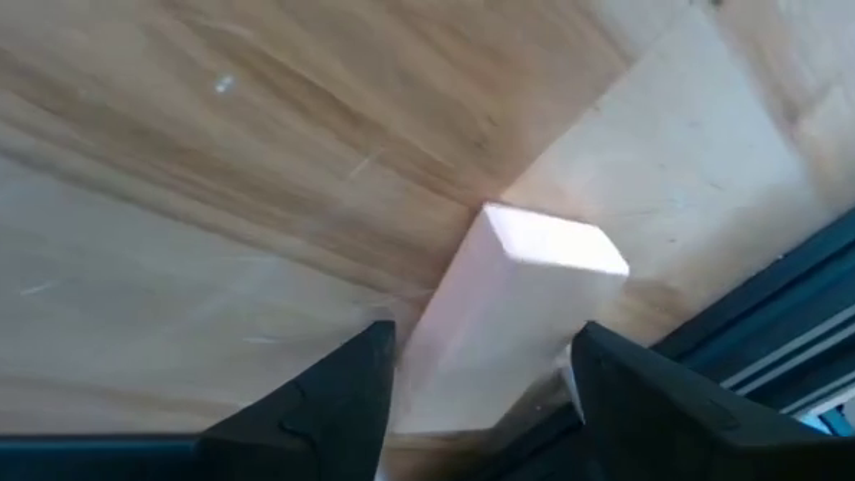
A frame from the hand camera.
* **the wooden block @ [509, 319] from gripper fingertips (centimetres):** 2
